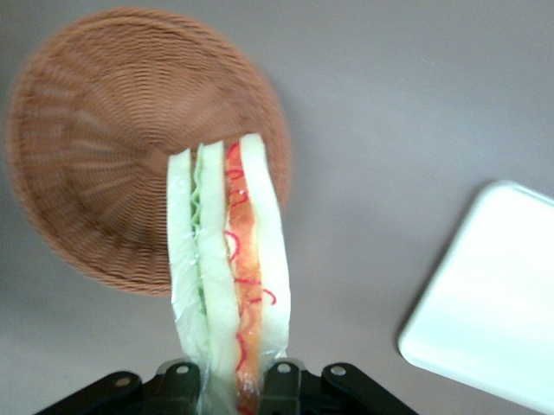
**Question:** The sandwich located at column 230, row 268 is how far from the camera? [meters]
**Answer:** 0.136 m

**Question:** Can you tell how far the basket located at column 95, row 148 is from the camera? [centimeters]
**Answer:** 38.4 cm

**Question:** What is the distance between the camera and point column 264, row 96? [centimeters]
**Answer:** 32.5 cm

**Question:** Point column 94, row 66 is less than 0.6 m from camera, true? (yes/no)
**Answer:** yes

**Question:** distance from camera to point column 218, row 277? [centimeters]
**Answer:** 13.5 cm

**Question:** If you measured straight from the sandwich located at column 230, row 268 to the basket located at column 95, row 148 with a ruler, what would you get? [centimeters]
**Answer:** 32.8 cm

